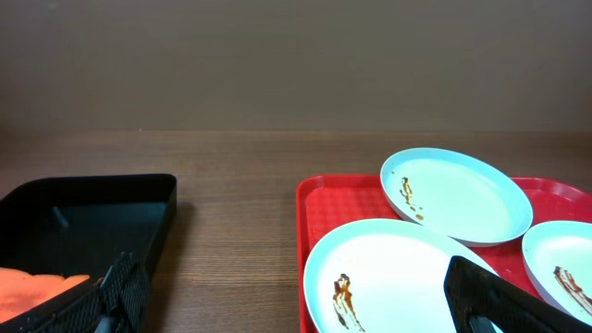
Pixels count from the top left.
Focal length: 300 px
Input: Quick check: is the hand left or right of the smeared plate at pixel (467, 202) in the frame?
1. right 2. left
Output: 2
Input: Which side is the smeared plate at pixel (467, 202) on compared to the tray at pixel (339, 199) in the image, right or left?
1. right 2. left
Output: 1
